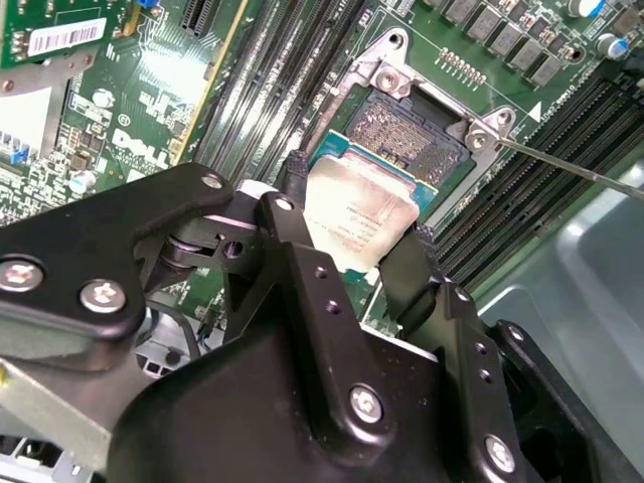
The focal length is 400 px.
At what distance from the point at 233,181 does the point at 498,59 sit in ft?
0.399

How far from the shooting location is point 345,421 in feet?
0.187

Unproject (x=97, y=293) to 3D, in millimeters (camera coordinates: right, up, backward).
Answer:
(-34, -8, -61)

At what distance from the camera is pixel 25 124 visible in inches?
6.68

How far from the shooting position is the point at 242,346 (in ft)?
0.227

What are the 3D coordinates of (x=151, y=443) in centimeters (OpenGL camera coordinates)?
(-2.1, -2.6, -5.0)

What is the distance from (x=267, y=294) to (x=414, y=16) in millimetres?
120

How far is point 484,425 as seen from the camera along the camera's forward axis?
71 millimetres

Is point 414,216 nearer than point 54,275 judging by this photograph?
No

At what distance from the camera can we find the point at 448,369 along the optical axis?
0.285 feet

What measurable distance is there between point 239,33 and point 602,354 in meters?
0.179

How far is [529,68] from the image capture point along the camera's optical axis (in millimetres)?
151

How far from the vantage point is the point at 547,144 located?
169mm

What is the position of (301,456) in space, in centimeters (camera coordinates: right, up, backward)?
(-0.3, -3.1, -5.7)

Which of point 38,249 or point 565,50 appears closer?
point 38,249

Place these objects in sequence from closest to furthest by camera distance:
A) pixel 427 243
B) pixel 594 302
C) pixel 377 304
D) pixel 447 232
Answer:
pixel 427 243
pixel 594 302
pixel 447 232
pixel 377 304

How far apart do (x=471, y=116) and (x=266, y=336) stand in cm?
13.2

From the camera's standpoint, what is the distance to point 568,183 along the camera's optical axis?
0.179 m

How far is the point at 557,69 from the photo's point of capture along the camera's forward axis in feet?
0.489

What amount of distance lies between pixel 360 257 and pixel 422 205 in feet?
0.101

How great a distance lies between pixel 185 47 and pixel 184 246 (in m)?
0.098

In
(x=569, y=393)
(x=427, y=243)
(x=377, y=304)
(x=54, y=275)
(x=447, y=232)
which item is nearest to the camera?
(x=54, y=275)

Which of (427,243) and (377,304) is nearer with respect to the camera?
(427,243)
